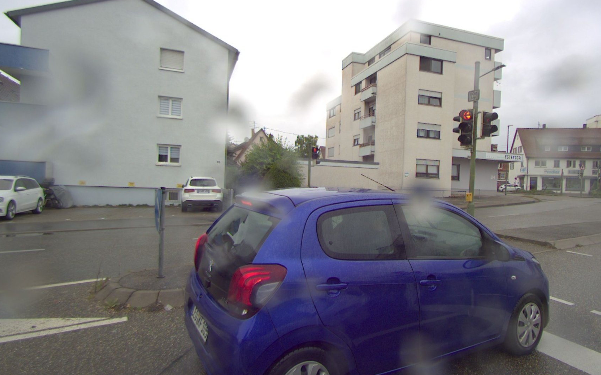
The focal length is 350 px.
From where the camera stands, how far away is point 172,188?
805 inches

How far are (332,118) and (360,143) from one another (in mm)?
14825

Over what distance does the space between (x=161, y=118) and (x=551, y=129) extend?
76.8 metres

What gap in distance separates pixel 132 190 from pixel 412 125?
21831mm

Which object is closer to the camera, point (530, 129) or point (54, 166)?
point (54, 166)

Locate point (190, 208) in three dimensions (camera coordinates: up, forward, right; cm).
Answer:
(-95, 1709, -531)

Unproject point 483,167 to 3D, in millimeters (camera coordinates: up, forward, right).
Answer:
(1918, 33827, 18262)

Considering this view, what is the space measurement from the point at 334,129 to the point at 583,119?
65853mm

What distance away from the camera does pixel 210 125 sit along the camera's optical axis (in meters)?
20.9

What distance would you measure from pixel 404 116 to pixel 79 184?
77.1 feet

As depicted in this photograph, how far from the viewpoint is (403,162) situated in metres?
29.1

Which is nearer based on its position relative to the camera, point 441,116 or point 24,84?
point 24,84

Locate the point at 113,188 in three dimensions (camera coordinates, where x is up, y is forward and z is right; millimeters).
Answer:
(-37, 19495, -10216)

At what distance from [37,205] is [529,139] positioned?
78698 millimetres

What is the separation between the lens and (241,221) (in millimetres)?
2945

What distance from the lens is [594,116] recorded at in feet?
236

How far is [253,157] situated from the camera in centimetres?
1855

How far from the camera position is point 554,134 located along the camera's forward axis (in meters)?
67.7

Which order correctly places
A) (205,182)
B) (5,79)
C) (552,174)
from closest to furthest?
(205,182), (5,79), (552,174)

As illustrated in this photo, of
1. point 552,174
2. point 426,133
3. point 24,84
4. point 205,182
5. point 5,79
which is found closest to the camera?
point 205,182

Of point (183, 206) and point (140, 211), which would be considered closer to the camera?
point (183, 206)

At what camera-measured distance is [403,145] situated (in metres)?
29.1

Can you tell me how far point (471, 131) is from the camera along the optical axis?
25.9ft
